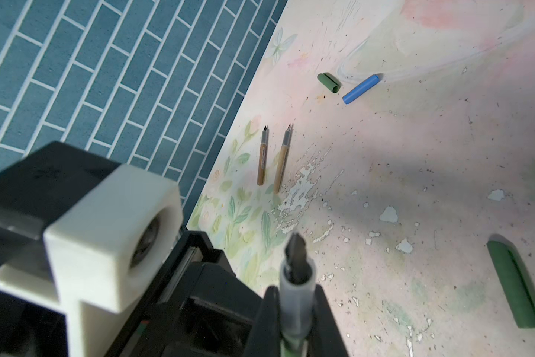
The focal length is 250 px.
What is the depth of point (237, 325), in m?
0.108
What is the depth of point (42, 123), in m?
0.492
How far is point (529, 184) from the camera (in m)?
0.214
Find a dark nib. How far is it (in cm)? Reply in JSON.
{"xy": [297, 253], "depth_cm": 7.1}
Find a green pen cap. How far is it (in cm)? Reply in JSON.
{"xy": [513, 288], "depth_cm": 19.2}
